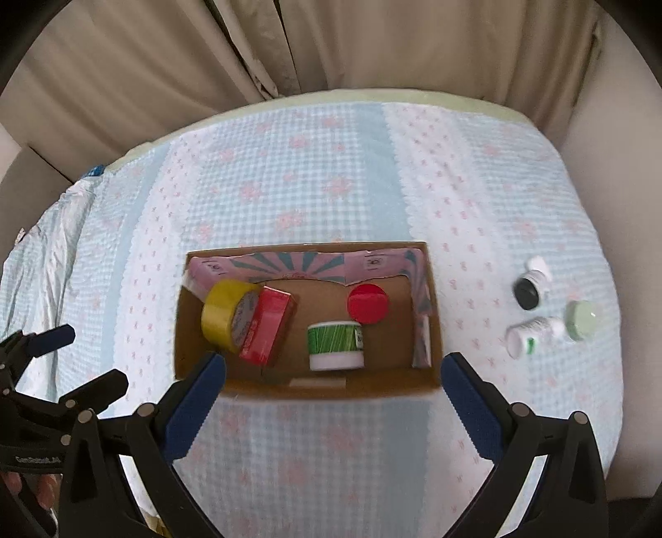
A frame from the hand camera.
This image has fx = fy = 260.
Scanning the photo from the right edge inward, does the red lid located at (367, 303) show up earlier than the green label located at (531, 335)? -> no
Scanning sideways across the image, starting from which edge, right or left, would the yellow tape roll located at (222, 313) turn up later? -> right
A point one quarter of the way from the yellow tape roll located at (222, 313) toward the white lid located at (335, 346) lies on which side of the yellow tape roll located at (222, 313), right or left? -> right
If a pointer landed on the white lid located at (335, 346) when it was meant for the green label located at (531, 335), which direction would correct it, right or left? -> right
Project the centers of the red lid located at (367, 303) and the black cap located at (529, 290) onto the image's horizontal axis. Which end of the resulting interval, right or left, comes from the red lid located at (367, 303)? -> left
